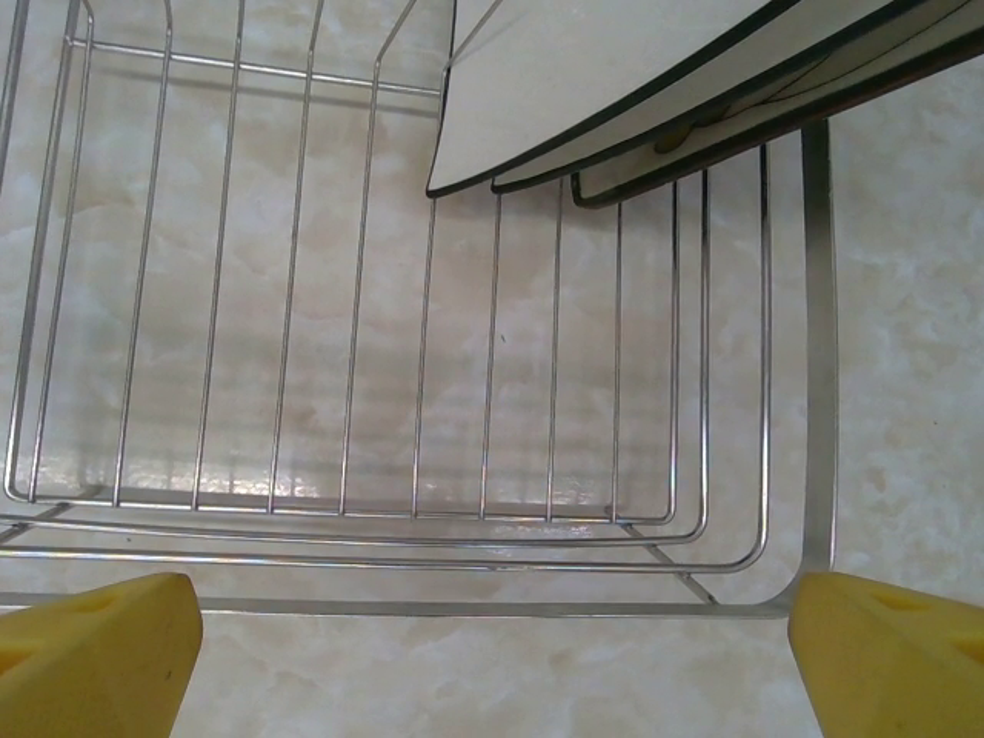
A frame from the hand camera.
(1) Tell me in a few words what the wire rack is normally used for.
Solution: Holding and drying dishes
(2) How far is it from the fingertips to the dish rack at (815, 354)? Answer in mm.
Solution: 165 mm
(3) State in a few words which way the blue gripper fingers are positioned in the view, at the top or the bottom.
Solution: At the bottom, but they're yellow, not blue
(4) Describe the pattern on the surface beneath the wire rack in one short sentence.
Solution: It has a mottled, marble-like pattern in cream and beige.
